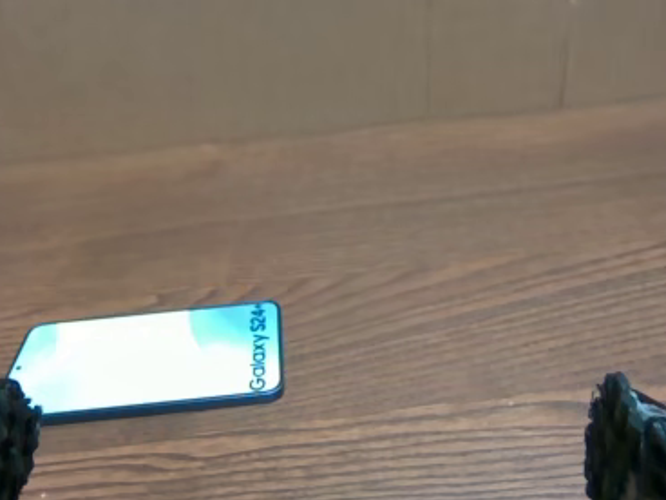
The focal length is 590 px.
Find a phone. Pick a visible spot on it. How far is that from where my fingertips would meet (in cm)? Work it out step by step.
Where the fingertips would meet: pixel (312, 412), depth ≈ 9.5 cm
Phone: pixel (185, 359), depth ≈ 33.8 cm
Forward = object depth - fingertip depth = 33.8 - 9.5 = 24.3 cm
Right of the fingertips ≈ -7.6 cm
Down from the fingertips ≈ 5.6 cm
Straight-line distance = sqrt(forward^2 + right^2 + down^2) = sqrt(24.3^2 + (-7.6)^2 + 5.6^2) = 26.1 cm
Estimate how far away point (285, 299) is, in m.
0.390
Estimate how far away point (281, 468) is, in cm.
28.0
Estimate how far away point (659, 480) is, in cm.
7.8
